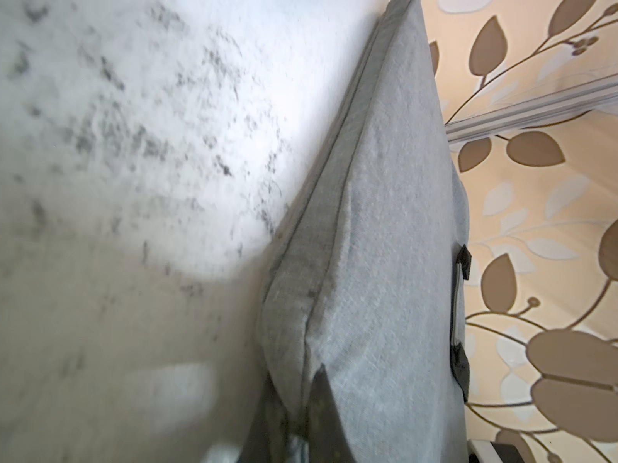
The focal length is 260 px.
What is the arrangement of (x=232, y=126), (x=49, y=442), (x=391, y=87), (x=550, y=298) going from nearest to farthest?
1. (x=49, y=442)
2. (x=232, y=126)
3. (x=391, y=87)
4. (x=550, y=298)

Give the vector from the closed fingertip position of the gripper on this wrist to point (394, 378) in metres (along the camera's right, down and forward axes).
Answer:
(0.049, 0.022, 0.042)

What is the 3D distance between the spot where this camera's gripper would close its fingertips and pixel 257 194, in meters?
0.069

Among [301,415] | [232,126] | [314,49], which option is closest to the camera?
[301,415]

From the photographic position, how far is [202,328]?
85 mm

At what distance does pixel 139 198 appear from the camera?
0.236ft

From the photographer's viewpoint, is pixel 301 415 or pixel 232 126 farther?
pixel 232 126

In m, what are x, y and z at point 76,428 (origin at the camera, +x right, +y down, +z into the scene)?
(-0.054, 0.043, 0.057)

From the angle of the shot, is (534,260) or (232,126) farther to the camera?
(534,260)

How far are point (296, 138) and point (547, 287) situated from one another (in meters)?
0.582

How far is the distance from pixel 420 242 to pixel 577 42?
0.510 metres

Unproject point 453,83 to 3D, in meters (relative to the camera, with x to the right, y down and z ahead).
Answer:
(0.278, -0.268, 0.513)

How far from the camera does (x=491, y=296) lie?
532mm

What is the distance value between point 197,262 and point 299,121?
3.53 inches

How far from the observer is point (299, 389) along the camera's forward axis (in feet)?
0.262

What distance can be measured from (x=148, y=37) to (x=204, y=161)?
0.038 m

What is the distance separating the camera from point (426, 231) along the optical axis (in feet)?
0.680

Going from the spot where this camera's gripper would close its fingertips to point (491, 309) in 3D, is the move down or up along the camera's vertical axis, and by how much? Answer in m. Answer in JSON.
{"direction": "down", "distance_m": 0.093}

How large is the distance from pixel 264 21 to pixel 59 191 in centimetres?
11.3

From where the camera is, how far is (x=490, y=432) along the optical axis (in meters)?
0.486

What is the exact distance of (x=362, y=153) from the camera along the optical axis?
0.139 m

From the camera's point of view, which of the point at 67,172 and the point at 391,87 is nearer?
the point at 67,172

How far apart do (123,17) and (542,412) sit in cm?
68.4

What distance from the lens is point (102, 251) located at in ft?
0.209

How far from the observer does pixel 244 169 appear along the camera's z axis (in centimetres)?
10.5

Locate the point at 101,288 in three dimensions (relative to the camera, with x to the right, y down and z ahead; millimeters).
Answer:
(-53, 14, 63)

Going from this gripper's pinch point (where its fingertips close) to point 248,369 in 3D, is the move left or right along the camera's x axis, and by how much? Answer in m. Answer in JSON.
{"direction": "left", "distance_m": 0.019}
